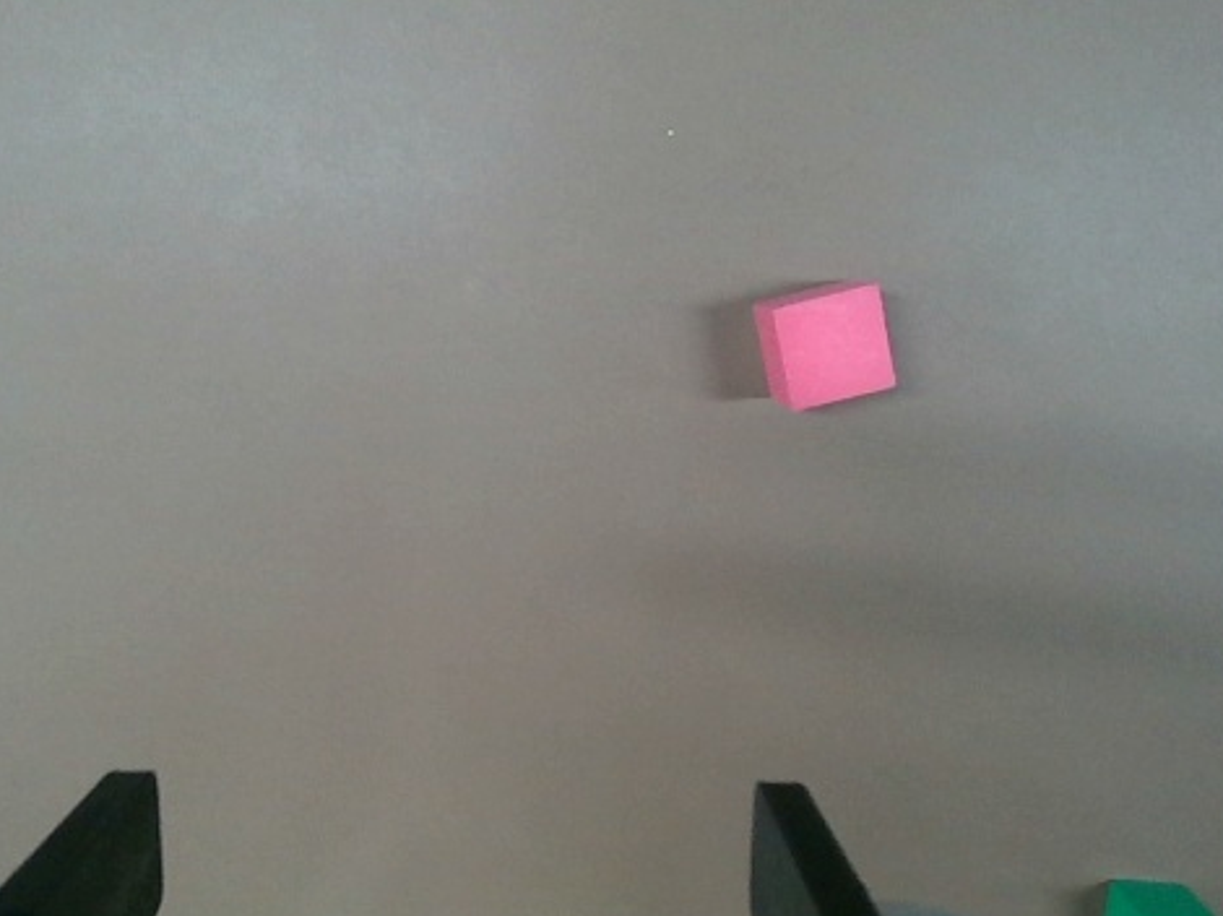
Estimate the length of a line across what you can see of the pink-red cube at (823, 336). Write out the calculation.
Actual size ≈ 6.4 cm
Endpoints: (815, 290), (837, 403)
Size in the image = √((837 - 815)² + (403 - 290)²) = 115 px
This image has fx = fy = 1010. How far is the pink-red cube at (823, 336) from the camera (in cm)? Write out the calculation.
Depth = focal length × actual size / size in the image = 1010 × 6.4 / 115 = 56.2 cm
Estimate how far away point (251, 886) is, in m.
0.716
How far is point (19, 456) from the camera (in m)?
0.662
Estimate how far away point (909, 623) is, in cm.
65.0
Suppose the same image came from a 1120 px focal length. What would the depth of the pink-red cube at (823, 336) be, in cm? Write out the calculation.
Depth = focal length × actual size / size in the image = 1120 × 6.4 / 115 = 62.3 cm
